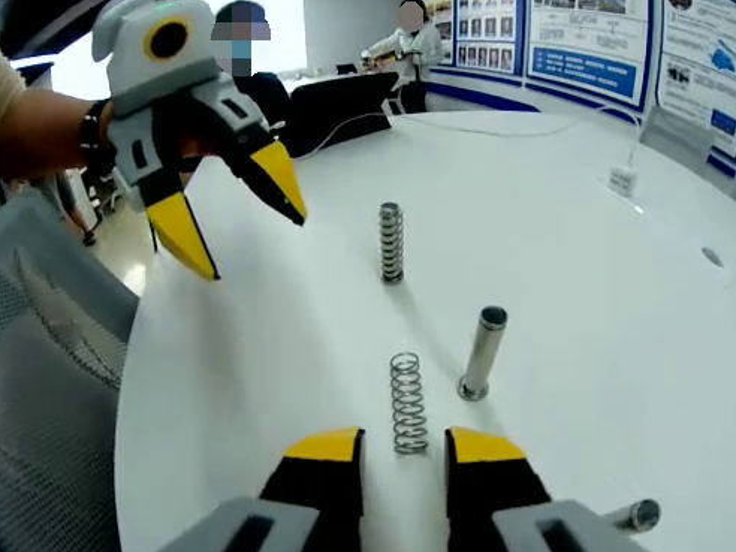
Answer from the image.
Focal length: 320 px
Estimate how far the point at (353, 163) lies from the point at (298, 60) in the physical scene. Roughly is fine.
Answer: roughly 425 centimetres
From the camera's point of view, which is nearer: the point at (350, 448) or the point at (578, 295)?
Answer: The point at (350, 448) is the nearer one.
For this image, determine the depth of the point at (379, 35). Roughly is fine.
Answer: 356 centimetres, roughly.
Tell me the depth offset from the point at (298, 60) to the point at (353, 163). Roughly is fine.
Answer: I'd say -307 centimetres.
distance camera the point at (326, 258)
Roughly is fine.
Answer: Estimated at 25 centimetres.
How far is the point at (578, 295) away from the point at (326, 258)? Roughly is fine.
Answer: Straight line: 20 centimetres.
